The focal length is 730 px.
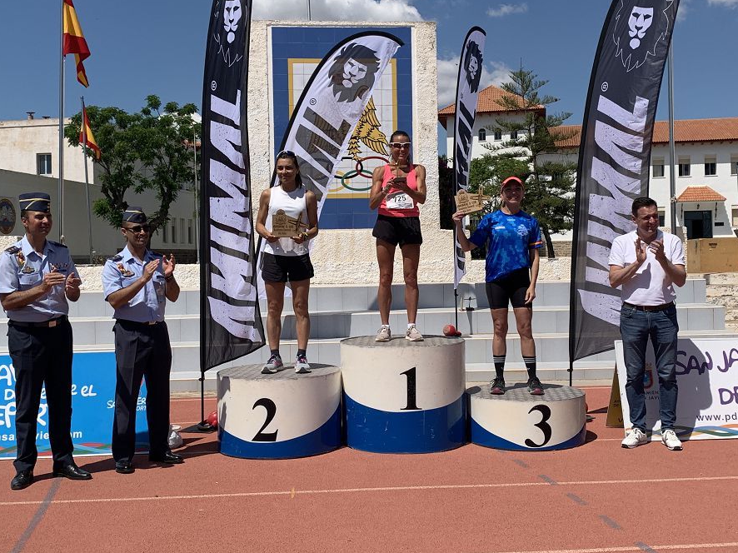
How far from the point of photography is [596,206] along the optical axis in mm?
6708

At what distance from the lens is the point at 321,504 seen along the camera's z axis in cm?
437

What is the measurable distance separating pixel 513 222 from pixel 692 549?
3060mm

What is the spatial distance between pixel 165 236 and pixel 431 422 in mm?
53638

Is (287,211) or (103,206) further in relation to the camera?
(103,206)

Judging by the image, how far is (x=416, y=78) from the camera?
471 inches

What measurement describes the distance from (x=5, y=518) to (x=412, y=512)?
233cm

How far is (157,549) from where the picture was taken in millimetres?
3634

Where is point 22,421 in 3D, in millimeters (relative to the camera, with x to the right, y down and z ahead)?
(-2291, 962, 4844)

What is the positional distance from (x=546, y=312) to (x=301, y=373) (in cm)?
518

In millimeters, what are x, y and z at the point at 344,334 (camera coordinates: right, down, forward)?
(-331, 780, 9853)

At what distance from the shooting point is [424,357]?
559 centimetres

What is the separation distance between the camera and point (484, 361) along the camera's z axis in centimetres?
949

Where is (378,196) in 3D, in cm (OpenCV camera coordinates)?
(8, -67, 609)

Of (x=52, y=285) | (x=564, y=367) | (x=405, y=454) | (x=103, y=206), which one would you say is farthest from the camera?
(x=103, y=206)

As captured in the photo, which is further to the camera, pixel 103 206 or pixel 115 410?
pixel 103 206

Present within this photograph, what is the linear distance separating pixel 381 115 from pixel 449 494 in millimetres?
8331

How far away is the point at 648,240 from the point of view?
223 inches

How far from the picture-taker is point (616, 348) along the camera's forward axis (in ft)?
19.9

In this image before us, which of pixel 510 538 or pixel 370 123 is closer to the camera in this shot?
pixel 510 538

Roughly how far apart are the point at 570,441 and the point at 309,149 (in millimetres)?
4904

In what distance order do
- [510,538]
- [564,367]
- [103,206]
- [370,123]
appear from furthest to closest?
[103,206]
[370,123]
[564,367]
[510,538]

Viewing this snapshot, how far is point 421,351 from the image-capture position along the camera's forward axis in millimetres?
5584
